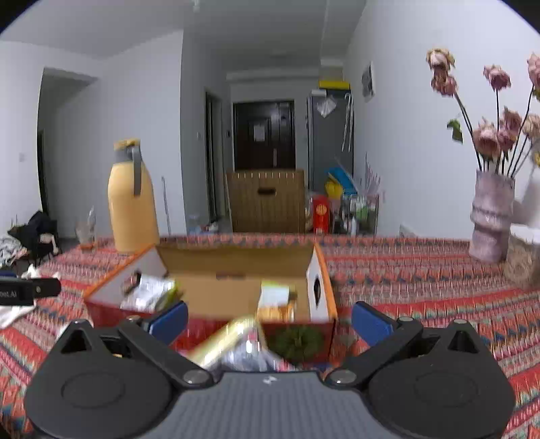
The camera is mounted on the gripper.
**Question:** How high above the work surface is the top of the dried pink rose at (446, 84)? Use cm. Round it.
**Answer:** About 45 cm.

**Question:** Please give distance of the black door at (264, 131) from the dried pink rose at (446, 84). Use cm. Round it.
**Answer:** About 455 cm.

